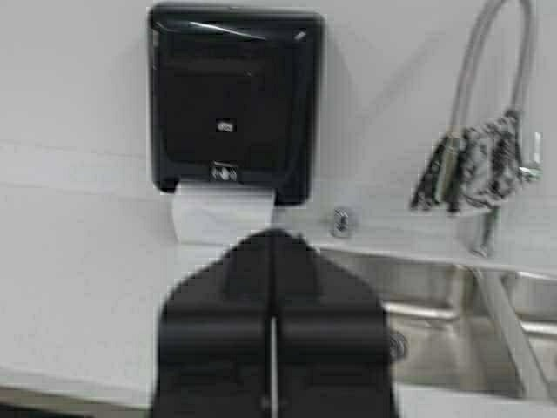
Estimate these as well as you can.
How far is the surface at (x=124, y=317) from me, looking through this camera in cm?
around 87.7 cm
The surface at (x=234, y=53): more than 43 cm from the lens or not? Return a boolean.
true
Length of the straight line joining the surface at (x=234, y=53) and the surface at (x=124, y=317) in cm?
around 45.4 cm
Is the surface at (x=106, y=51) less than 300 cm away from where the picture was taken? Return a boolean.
true
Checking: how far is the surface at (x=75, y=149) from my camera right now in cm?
around 123.3 cm
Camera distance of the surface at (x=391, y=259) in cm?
around 110.8 cm
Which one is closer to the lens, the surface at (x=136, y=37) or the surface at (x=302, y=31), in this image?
the surface at (x=302, y=31)
